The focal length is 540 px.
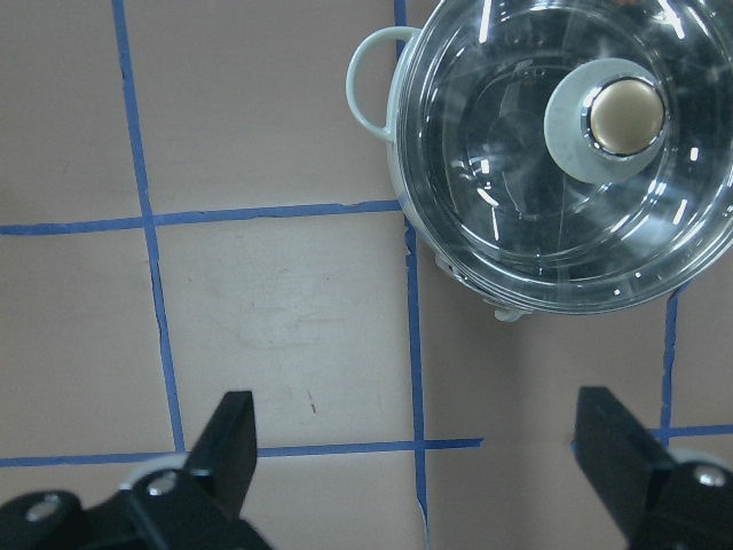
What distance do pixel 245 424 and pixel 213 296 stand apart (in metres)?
0.388

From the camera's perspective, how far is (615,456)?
0.394 ft

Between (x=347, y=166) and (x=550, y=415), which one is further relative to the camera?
(x=550, y=415)

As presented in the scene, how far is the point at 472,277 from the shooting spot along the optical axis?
0.369 metres

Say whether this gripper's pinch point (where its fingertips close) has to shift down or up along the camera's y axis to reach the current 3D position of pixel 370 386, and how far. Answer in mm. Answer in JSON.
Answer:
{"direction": "down", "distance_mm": 71}

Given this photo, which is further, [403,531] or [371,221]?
[403,531]

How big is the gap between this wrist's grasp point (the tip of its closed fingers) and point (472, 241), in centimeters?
22.9

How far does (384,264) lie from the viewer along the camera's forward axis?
0.495 m

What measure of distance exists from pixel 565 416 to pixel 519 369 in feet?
0.222

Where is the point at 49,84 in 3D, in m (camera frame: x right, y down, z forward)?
(-0.286, -0.166, 0.467)

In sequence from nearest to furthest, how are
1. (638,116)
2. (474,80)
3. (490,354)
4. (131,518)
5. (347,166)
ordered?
(131,518) → (638,116) → (474,80) → (347,166) → (490,354)

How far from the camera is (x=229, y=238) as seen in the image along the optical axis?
1.613ft

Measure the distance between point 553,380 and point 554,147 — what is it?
280 mm

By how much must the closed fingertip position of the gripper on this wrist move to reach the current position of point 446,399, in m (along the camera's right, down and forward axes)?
(0.057, 0.084, 0.361)

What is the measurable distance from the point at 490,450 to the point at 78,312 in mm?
421

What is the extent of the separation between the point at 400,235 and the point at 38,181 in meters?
0.332

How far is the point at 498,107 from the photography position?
377mm

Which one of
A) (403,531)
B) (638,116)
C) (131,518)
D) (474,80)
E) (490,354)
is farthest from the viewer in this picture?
(403,531)

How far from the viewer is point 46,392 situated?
52.6 cm

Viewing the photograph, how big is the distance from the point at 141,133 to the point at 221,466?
43.3 cm

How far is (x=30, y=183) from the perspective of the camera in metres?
0.484

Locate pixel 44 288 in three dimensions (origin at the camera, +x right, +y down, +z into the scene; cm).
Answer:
(-31.3, 1.4, 50.4)

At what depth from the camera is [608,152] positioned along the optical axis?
0.283m

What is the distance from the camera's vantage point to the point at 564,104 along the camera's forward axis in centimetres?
29.9

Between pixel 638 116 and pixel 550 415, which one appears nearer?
pixel 638 116

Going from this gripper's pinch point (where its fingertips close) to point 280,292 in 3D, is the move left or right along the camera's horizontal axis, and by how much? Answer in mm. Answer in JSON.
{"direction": "left", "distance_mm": 101}

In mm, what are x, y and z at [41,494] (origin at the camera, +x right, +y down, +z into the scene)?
(-59, 39, 94)
